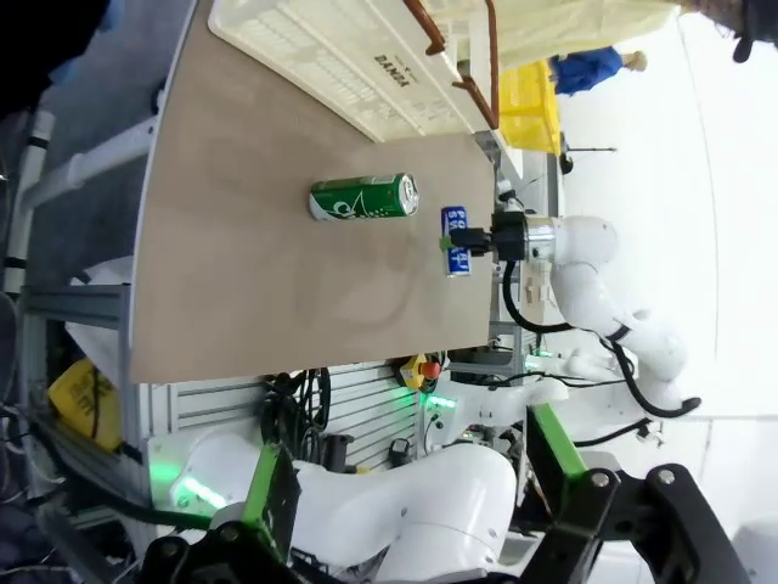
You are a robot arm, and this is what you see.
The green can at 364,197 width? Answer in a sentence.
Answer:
Width-wise, the green can at 364,197 comes in at 5.0 centimeters.
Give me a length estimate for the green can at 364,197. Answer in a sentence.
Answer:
At full length, the green can at 364,197 measures close to 14.1 centimeters.
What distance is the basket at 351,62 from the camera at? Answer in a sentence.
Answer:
The camera is separated from the basket at 351,62 by 45.3 centimeters.
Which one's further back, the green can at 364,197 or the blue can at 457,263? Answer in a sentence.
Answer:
Ranking the green can at 364,197 and the blue can at 457,263 by depth, the farther comes out as the blue can.
